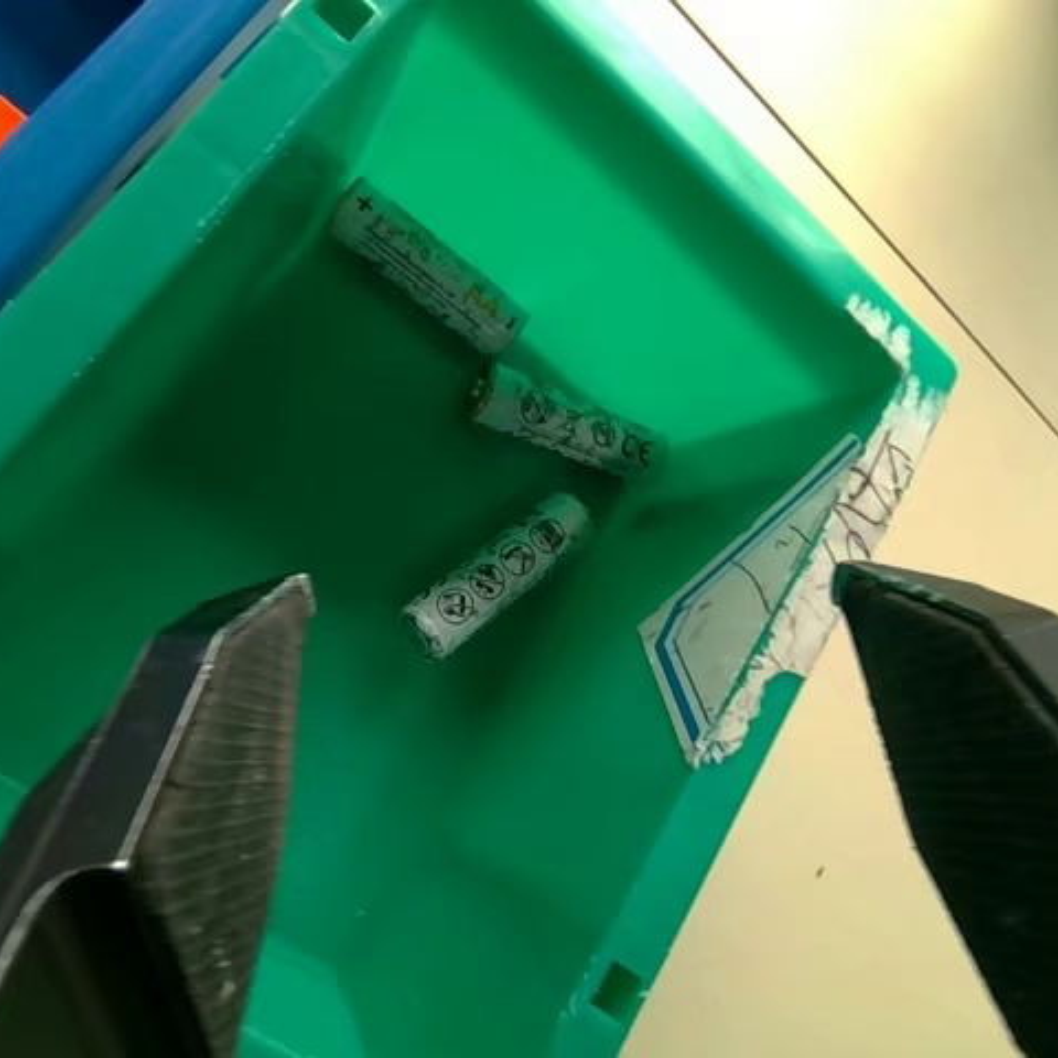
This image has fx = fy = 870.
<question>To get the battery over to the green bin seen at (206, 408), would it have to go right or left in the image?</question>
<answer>left</answer>
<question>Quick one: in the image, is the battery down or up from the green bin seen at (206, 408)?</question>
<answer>down</answer>
